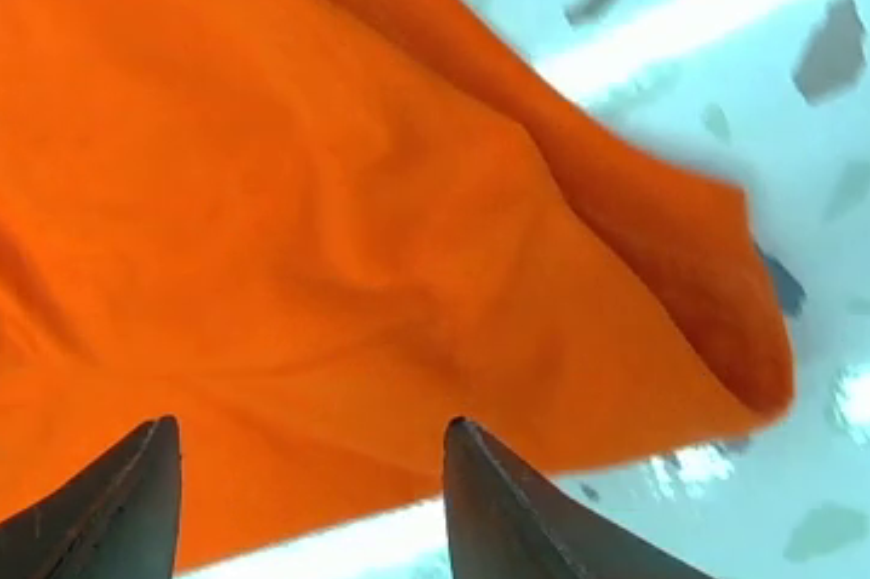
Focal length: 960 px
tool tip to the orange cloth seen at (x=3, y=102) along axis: 0.158m
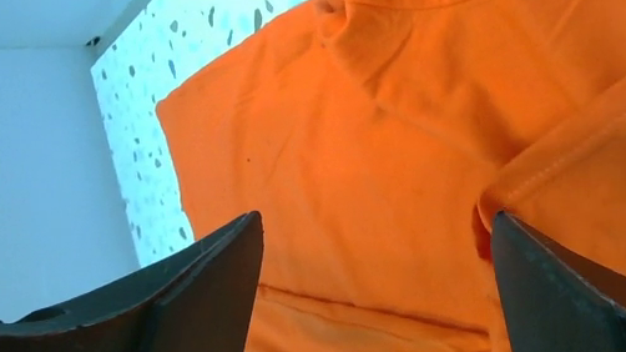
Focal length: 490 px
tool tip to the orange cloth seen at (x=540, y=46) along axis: 0.086m
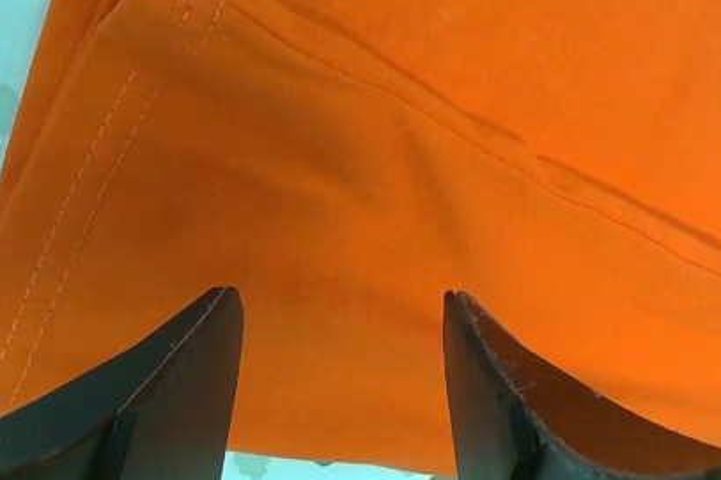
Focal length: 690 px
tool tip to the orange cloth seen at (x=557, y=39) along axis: 0.084m
